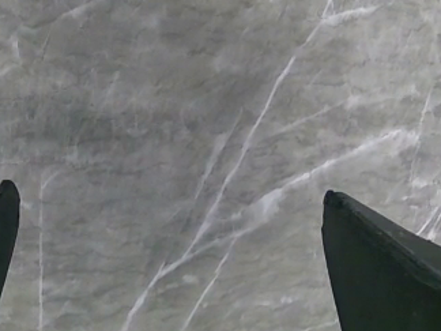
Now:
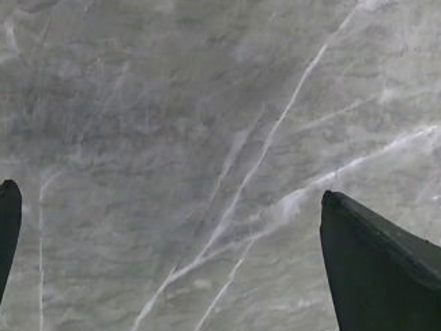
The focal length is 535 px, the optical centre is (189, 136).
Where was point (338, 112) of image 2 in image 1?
[309, 117]
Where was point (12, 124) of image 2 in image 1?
[16, 127]
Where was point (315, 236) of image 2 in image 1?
[293, 234]
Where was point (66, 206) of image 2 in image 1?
[63, 203]
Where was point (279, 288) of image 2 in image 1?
[262, 284]
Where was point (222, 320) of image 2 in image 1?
[210, 316]
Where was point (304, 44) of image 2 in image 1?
[275, 55]
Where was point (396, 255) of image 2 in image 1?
on the gripper
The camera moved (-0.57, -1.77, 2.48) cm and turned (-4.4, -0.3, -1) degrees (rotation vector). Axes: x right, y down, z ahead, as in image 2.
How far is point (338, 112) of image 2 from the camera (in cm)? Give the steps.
In image 1: (309, 117)
Lens distortion: small
Without the rotation = (309, 117) rotated by (4.4, 0.3, 1) degrees = (313, 78)
Shift in y = 78 - 112 = -34 px
Pixels from centre = 78 - 136 = -58 px
Depth = (focal length * move down - pixels from centre * move ahead) / shift = (535 * (-1.77) - (-58) * 2.48) / (-34) = (-946.95 - (-143.84)) / (-34) = -803.11 / (-34) = 23.6 cm
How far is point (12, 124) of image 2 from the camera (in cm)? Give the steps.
In image 1: (16, 127)
Lens distortion: small
Without the rotation = (16, 127) rotated by (4.4, 0.3, 1) degrees = (19, 83)
Shift in y = 83 - 124 = -41 px
Pixels from centre = 83 - 136 = -53 px
Depth = (focal length * move down - pixels from centre * move ahead) / shift = (535 * (-1.77) - (-53) * 2.48) / (-41) = (-946.95 - (-131.44)) / (-41) = -815.51 / (-41) = 19.9 cm
